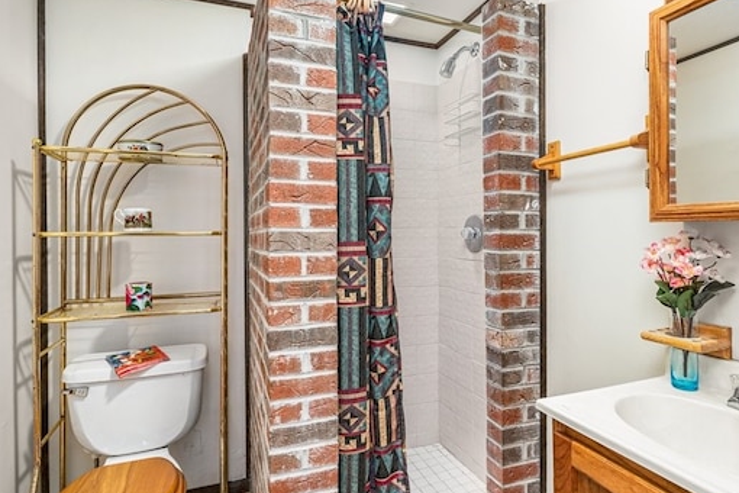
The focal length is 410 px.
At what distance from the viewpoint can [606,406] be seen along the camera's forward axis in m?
1.10

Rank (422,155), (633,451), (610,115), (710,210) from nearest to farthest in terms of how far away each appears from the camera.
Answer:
1. (633,451)
2. (710,210)
3. (610,115)
4. (422,155)

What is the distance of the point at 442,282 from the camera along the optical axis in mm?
2495

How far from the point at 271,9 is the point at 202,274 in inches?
52.0

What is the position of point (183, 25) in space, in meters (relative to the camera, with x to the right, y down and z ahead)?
(-0.93, -1.10, 2.03)

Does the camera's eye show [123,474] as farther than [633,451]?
Yes

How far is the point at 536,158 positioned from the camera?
67.3 inches

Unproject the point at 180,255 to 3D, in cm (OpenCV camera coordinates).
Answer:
(-93, 4, 204)

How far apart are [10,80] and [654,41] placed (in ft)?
7.41

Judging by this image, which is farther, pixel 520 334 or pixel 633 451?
pixel 520 334

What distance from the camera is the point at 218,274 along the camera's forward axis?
6.88 ft

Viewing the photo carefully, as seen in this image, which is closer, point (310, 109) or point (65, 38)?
point (310, 109)

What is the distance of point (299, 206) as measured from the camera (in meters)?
1.25

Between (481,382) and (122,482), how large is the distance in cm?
160

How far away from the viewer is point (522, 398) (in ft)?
5.55

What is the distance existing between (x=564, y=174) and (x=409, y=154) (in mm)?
1010

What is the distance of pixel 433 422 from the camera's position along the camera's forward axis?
8.34ft

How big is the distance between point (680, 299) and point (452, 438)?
1639 millimetres

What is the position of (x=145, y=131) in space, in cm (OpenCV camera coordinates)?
(-109, -56, 200)

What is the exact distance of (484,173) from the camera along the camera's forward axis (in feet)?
5.72

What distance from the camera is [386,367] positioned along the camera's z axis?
60.0 inches

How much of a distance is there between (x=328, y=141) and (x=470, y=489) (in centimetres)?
181

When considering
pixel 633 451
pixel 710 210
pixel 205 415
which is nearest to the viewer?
pixel 633 451
